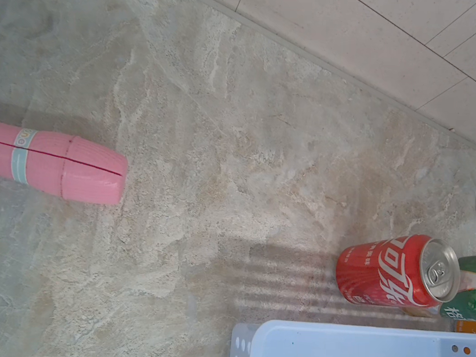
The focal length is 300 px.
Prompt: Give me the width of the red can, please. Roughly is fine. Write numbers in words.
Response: Two inches

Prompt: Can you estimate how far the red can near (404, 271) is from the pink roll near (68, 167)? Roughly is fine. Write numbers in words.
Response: Eleven inches

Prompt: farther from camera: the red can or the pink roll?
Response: The red can

